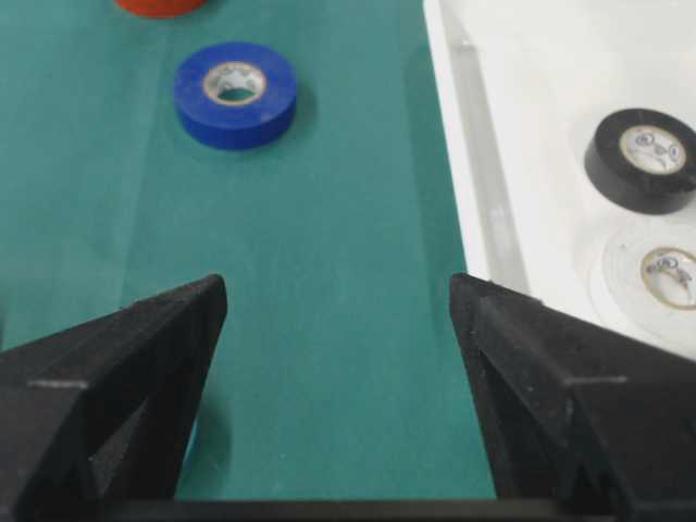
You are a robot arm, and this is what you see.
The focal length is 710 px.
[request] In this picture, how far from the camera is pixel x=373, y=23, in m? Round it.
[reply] 0.49m or so.
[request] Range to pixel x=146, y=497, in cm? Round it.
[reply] It's about 12cm away.
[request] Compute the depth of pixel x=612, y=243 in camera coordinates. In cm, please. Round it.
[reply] Looks like 37cm.
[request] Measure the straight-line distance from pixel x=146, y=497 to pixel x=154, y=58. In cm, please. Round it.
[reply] About 39cm apart.
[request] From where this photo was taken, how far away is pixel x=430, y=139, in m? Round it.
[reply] Depth: 0.43m.
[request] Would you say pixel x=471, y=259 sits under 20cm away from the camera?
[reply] No.
